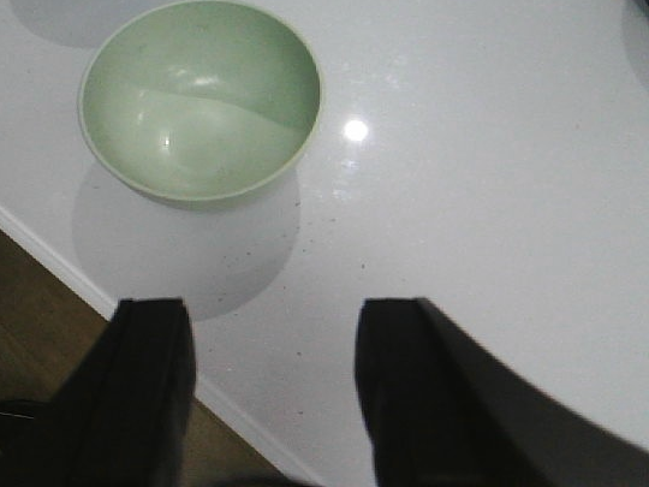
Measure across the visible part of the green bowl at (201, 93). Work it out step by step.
Actual span ≈ 12.8 cm
Opposite edges: (79, 100), (319, 100)
Span in the image = 319 - 79 = 240 px
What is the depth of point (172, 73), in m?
0.37
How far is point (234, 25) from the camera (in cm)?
35.9
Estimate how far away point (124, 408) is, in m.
0.08
